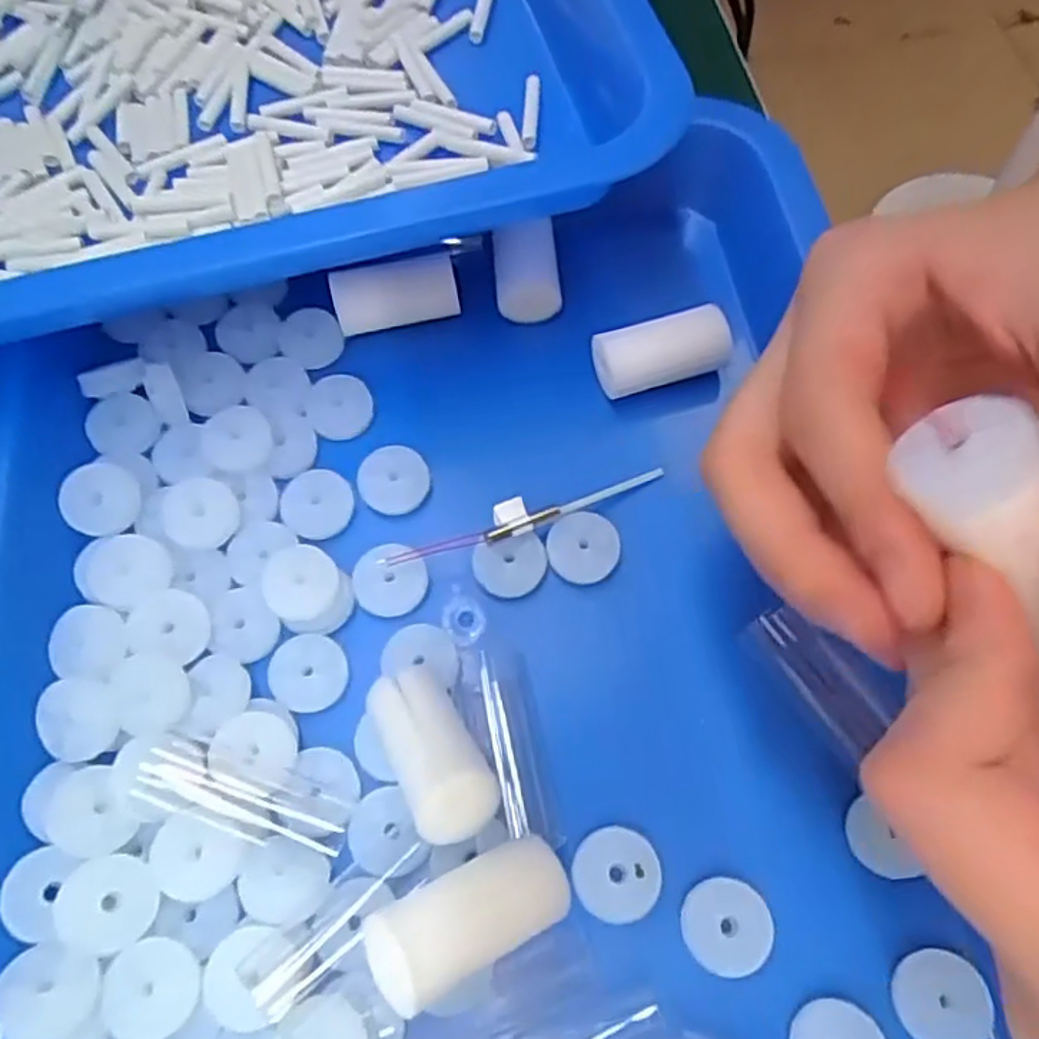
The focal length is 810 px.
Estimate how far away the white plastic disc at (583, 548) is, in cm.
23.6
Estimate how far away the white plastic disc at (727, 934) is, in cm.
19.4
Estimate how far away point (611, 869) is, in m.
0.196
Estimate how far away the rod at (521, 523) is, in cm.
23.5
